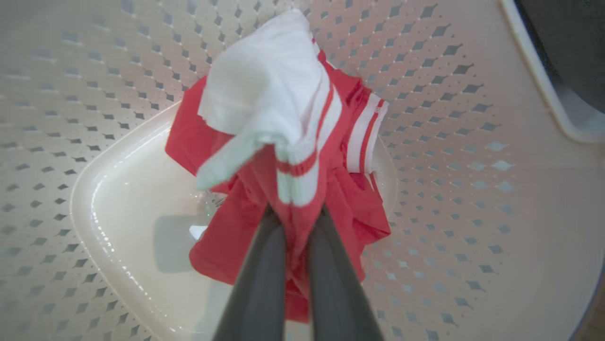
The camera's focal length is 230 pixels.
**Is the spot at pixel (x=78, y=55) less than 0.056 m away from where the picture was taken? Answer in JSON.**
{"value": false}

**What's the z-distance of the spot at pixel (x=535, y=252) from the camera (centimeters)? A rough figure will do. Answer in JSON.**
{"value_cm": 11}

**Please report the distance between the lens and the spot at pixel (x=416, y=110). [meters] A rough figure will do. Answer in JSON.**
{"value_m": 0.16}

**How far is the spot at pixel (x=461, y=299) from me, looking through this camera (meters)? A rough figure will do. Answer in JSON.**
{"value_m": 0.12}

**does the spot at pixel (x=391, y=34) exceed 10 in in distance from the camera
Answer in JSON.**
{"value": false}

